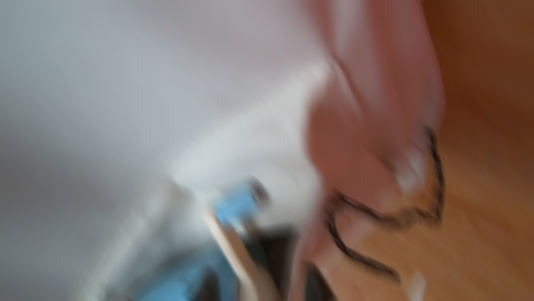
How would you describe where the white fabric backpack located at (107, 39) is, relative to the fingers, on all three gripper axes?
In gripper coordinates, the offset from the fingertips to the white fabric backpack located at (107, 39) is 4.3 cm left, 8.1 cm up and 0.9 cm forward.
